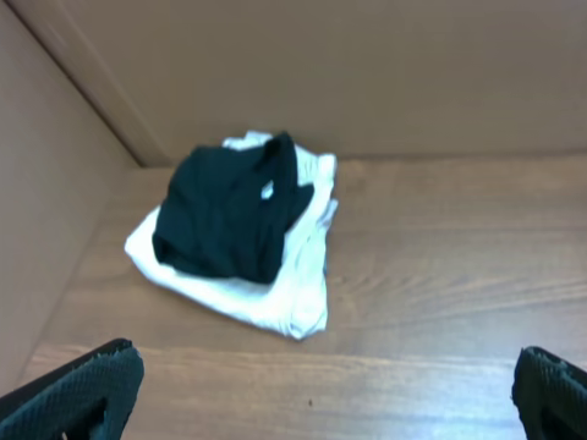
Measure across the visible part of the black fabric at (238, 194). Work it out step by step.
Physical size ≈ 21.1 cm
Edges: (208, 277), (256, 148)
Size in the image = sqrt((256 - 208)^2 + (277 - 148)^2) = 138 px
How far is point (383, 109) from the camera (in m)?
0.65
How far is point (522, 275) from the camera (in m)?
0.58
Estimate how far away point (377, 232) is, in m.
0.66
